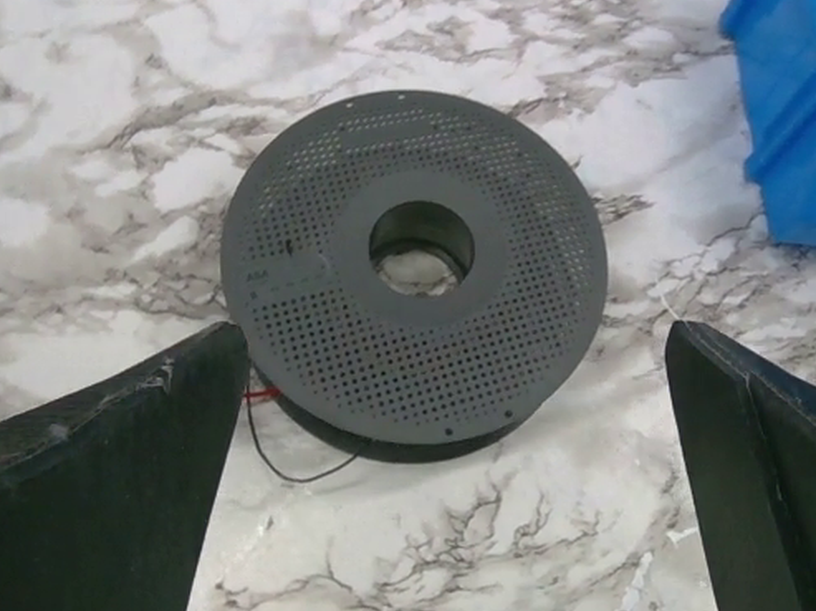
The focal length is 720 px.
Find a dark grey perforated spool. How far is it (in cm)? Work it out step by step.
Location: (403, 169)
Edges: (278, 137), (542, 402)
Size in pixels = √((542 - 278)² + (402 - 137)²) = 374 px
True size ≈ 19.6 cm
Depth = focal length · true size / size in pixels = 720 · 19.6 / 374 = 37.7 cm
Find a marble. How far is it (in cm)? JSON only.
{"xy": [57, 58], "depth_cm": 46.0}
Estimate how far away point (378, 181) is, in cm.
38.3
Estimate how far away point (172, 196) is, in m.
0.43
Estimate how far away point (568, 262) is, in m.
0.38
